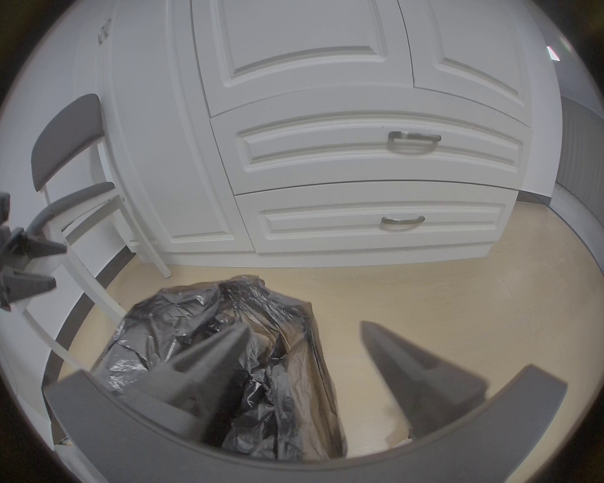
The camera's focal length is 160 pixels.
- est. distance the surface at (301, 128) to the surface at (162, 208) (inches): 19.4
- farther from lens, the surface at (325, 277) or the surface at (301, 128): surface at (325, 277)
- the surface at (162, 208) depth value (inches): 16.7
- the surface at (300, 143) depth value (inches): 11.2
